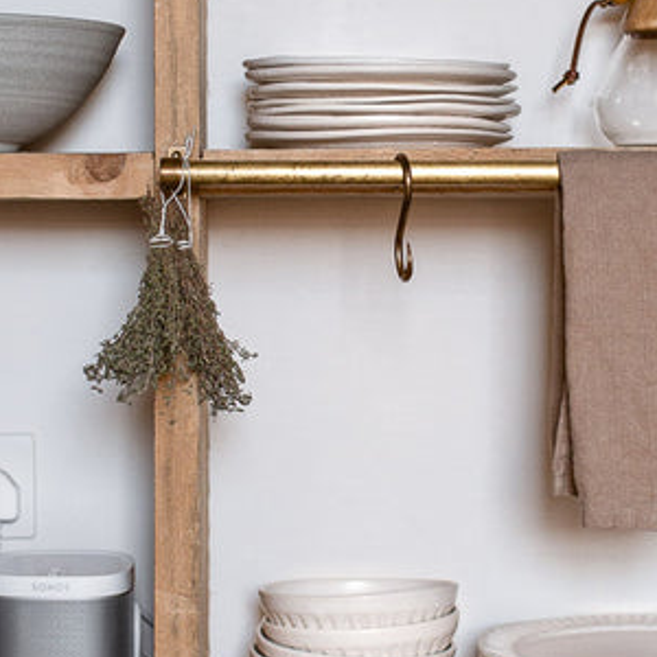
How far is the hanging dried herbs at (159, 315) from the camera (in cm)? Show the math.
Opposite edges: (162, 192), (160, 385)
Physical size ≈ 16.8 cm
Size in pixels = √((162 - 160)² + (385 - 192)²) = 193 px
Focal length ≈ 1900 px
Distance = focal length × physical size / size in pixels = 1900 × 16.8 / 193 = 165.4 cm
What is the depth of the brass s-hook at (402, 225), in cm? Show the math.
Opposite edges: (404, 153), (403, 282)
Physical size ≈ 11.5 cm
Size in pixels = √((404 - 403)² + (282 - 153)²) = 129 px
Distance = focal length × physical size / size in pixels = 1900 × 11.5 / 129 = 169.4 cm
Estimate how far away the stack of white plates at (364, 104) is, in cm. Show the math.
Opposite edges: (244, 102), (518, 105)
Physical size ≈ 24.7 cm
Size in pixels = √((518 - 244)² + (105 - 102)²) = 274 px
Distance = focal length × physical size / size in pixels = 1900 × 24.7 / 274 = 171.3 cm
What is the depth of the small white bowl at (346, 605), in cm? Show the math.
Opposite edges: (258, 602), (456, 602)
Physical size ≈ 18.5 cm
Size in pixels = 456 - 258 = 198 px
Distance = focal length × physical size / size in pixels = 1900 × 18.5 / 198 = 177.5 cm
